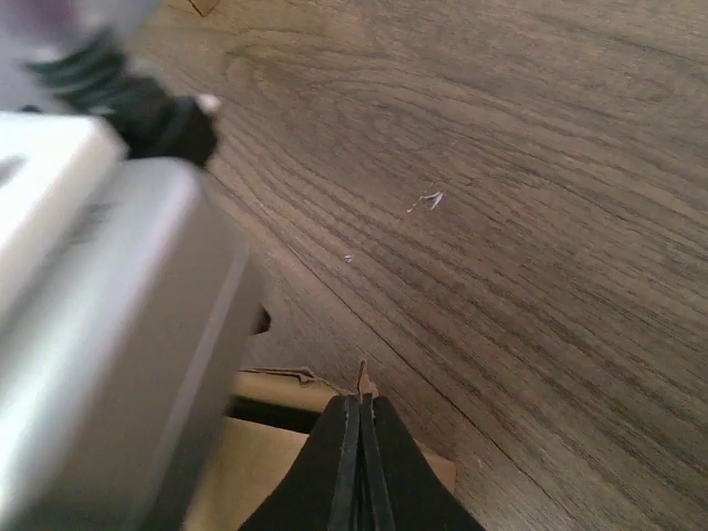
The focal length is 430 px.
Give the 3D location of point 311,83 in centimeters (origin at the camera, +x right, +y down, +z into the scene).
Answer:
(-3.3, -14.9, 35.2)

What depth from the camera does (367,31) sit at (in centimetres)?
35.0

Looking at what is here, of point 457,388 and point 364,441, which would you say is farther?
point 457,388

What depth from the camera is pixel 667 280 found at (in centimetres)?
19.3

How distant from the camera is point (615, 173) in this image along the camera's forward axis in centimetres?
22.1

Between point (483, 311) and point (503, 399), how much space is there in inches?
1.75

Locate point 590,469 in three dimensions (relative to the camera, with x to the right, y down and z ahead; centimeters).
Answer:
(9.9, 8.4, 17.7)

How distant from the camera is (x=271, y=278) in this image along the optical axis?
0.942 feet

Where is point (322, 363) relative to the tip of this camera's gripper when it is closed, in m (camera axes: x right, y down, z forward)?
(-0.018, 0.021, 0.151)

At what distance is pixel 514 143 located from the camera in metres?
0.253

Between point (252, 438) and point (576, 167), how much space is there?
8.24 inches

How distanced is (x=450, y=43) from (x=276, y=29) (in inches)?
7.36

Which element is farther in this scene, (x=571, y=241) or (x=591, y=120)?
(x=591, y=120)

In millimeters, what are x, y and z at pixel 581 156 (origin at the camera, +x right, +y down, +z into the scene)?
(125, -59, 232)

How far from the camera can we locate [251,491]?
0.138m

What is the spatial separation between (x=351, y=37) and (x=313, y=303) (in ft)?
0.761

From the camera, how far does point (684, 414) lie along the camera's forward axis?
6.75 inches

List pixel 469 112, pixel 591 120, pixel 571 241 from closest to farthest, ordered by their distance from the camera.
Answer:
pixel 571 241
pixel 591 120
pixel 469 112

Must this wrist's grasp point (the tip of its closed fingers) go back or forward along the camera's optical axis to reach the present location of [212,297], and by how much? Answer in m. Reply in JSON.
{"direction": "back", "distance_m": 0.041}

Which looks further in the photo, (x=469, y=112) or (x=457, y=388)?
(x=469, y=112)

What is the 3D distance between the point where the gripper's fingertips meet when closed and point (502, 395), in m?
0.130

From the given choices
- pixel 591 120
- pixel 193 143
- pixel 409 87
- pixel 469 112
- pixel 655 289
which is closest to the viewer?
pixel 193 143

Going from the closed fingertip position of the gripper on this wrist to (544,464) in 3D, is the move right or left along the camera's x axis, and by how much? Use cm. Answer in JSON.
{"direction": "right", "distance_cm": 8.1}

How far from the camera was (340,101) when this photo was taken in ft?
1.081

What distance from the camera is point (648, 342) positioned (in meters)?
0.186

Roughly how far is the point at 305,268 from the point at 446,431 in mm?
130

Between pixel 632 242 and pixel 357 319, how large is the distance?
14.4 cm
